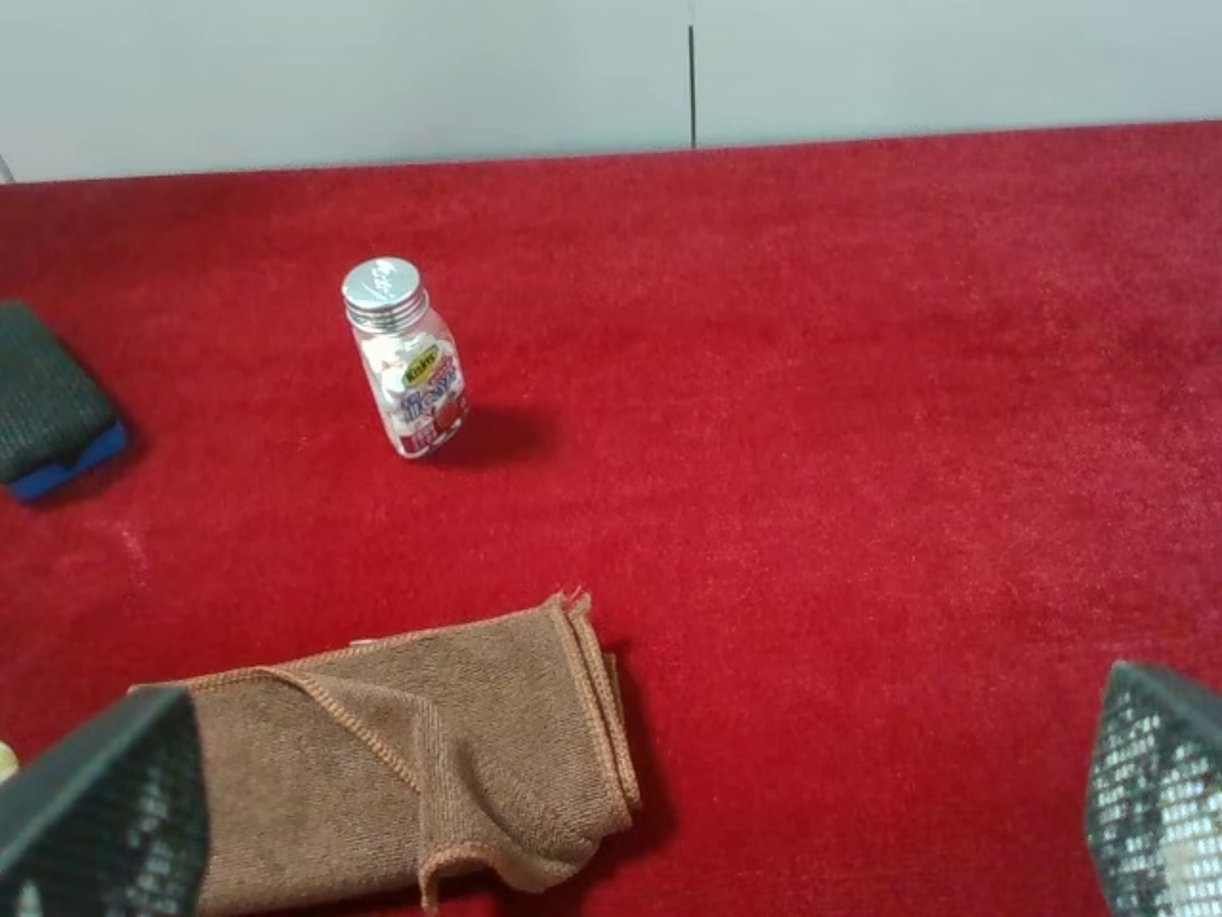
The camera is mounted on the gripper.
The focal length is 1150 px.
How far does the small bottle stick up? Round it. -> I'd say 3 inches.
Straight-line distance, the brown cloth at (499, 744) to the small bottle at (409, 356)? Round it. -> Close to 7 inches.
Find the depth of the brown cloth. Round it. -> About 16 inches.
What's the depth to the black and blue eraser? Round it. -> It's roughly 20 inches from the lens.
